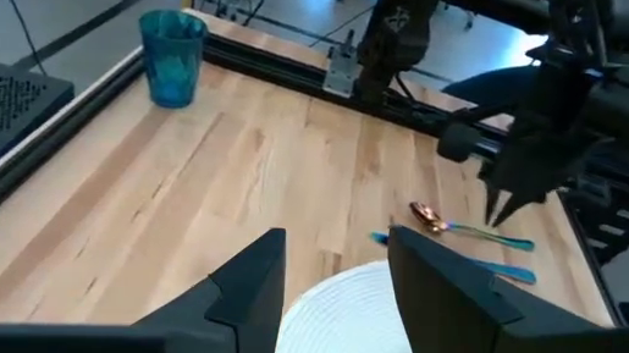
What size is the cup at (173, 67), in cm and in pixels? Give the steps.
Real size ≈ 13.2 cm
Opposite edges: (173, 11), (173, 106)
Size in the image = 106 - 11 = 95 px
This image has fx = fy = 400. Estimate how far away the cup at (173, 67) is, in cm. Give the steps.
Distance = focal length × real size / size in the image = 400 × 13.2 / 95 = 55.6 cm
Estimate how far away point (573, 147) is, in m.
0.375
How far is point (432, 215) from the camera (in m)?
0.548
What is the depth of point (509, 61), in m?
3.166
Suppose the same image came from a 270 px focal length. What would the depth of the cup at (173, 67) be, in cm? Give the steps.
Distance = focal length × real size / size in the image = 270 × 13.2 / 95 = 37.5 cm
